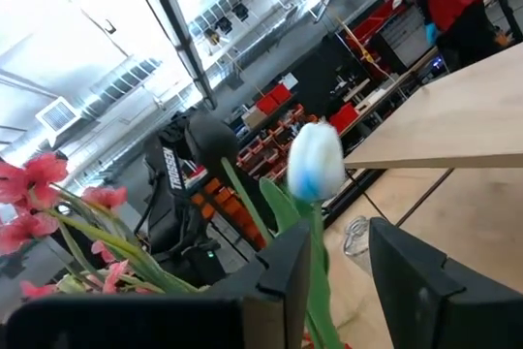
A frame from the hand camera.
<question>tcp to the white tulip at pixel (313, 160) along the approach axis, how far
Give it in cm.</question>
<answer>Approximately 7 cm.</answer>
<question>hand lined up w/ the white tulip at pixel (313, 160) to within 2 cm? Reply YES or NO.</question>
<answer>YES.</answer>
